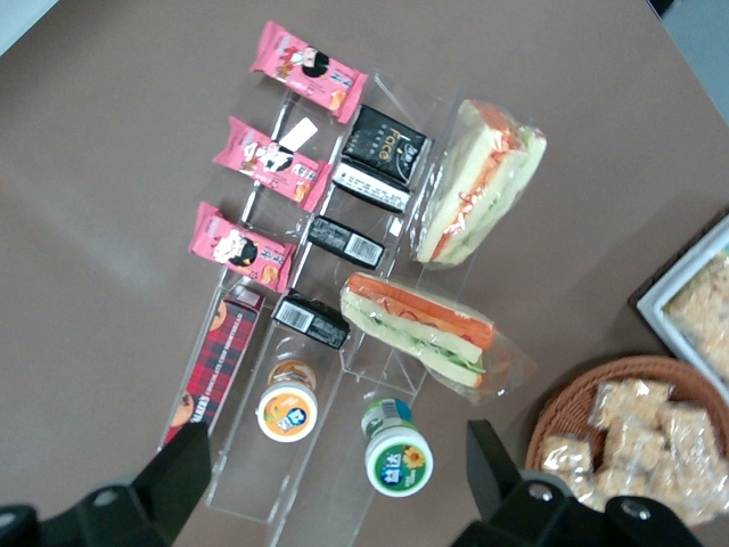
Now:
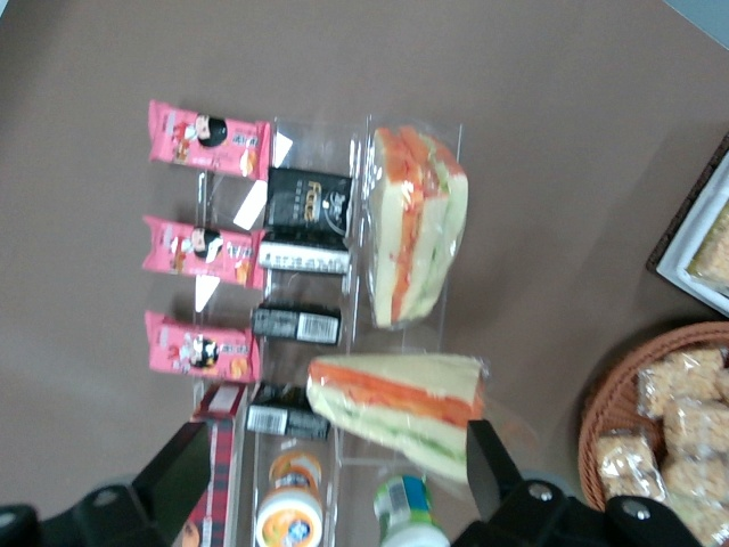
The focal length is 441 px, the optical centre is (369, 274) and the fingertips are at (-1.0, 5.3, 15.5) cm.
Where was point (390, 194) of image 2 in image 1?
[485, 136]
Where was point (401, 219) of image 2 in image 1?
[485, 160]
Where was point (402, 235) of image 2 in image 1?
[478, 175]
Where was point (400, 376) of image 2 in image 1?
[431, 300]
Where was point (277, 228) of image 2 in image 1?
[353, 157]
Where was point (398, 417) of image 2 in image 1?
[423, 330]
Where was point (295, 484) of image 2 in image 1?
[300, 381]
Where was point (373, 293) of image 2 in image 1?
[421, 234]
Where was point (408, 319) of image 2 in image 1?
[441, 264]
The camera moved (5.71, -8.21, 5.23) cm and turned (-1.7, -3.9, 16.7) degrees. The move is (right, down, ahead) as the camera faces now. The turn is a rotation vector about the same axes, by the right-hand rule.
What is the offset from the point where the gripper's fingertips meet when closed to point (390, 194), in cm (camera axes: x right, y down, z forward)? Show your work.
Match in image 1: (485, 136)
Lens distortion: small
With the camera's turn undone = (485, 136) rotated by (1.7, 3.9, -16.7) degrees = (471, 86)
Disparity in y = 86 - 194 = -108 px
Pixels from centre = 86 - 274 = -188 px
Depth = (focal length * move down - pixels from centre * move ahead) / disparity = (441 * (-8.21) - (-188) * 5.23) / (-108) = (-3620.61 - (-983.24)) / (-108) = -2637.37 / (-108) = 24.4 cm
Right of the camera = (x - centre x) * depth / focal length = (390 - 369) * 24.4 / 441 = 1.2 cm
Down from the camera = (y - centre y) * depth / focal length = (194 - 274) * 24.4 / 441 = -4.4 cm
Offset = (right, down, depth) - fingertips = (1.2, -4.4, 24.4) - (-1.0, 5.3, 15.5) = (2.2, -9.7, 8.9) cm
Between the fingers? no
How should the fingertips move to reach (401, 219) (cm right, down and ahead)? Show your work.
Match in image 1: (485, 160)
Lens distortion: small
With the camera's turn undone = (485, 160) rotated by (1.7, 3.9, -16.7) degrees = (478, 110)
Disparity in y = 110 - 219 = -109 px
Pixels from centre = 110 - 274 = -164 px
Depth = (focal length * move down - pixels from centre * move ahead) / disparity = (441 * (-8.21) - (-164) * 5.23) / (-109) = (-3620.61 - (-857.72)) / (-109) = -2762.89 / (-109) = 25.3 cm
Right of the camera = (x - centre x) * depth / focal length = (401 - 369) * 25.3 / 441 = 1.8 cm
Down from the camera = (y - centre y) * depth / focal length = (219 - 274) * 25.3 / 441 = -3.2 cm
Offset = (right, down, depth) - fingertips = (1.8, -3.2, 25.3) - (-1.0, 5.3, 15.5) = (2.8, -8.5, 9.8) cm
Between the fingers? no
